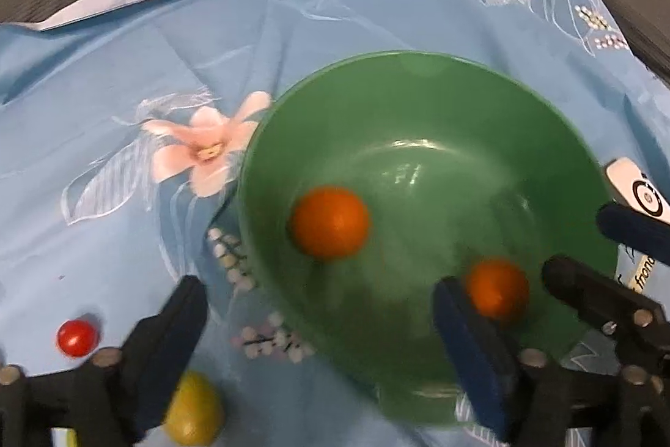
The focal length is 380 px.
is the orange ball fruit seen at (329,219) over 3 centimetres wide
Answer: Yes
Please report the distance between the lens and the blue floral cloth.
Answer: 25.7 centimetres
what is distance between the blue floral cloth seen at (26,184) and the orange ball fruit seen at (329,219)
Answer: 27.4 centimetres
Out of the green bowl and the orange ball fruit seen at (329,219), which one is the farther away?
Answer: The green bowl
